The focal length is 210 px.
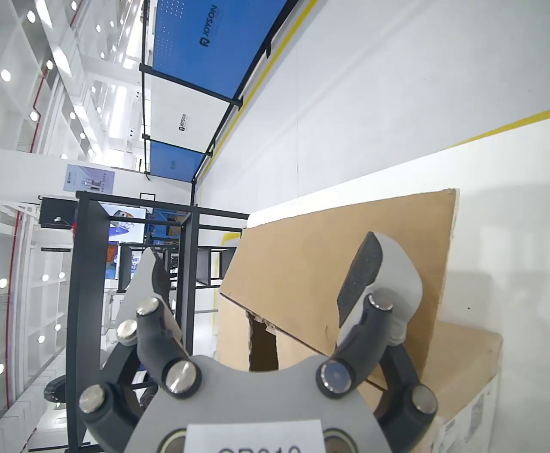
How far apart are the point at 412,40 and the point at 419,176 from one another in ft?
3.593

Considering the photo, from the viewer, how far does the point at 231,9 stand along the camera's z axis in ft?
5.511

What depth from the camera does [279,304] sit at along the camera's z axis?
0.605ft

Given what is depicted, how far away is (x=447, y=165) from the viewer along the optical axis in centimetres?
20.4

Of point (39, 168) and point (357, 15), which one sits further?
point (39, 168)

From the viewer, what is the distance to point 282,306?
0.585 ft

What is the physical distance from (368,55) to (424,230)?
140.0 cm

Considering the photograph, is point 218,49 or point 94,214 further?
point 218,49

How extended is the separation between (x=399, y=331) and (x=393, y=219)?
0.068 metres

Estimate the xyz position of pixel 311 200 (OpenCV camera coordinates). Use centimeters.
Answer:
(8.3, -4.1, 40.6)

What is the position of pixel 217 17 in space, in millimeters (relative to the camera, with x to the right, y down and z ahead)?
(-455, -1822, 1737)

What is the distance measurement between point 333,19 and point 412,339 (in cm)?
194.3

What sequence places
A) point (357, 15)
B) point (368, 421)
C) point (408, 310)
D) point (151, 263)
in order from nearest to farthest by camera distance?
1. point (368, 421)
2. point (408, 310)
3. point (151, 263)
4. point (357, 15)

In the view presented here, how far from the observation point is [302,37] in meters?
1.646

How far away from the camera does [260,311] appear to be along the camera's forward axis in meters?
0.207

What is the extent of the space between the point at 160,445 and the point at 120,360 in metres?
0.036

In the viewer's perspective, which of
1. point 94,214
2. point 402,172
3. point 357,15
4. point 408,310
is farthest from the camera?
point 357,15

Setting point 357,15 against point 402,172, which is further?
point 357,15

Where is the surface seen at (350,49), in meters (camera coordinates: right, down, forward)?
(0.491, -1.032, 1.178)

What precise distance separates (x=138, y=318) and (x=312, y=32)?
213.2 centimetres

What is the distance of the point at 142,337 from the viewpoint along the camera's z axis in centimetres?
6.8

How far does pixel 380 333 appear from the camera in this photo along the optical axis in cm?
6.6

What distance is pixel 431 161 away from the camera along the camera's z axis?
0.218 meters
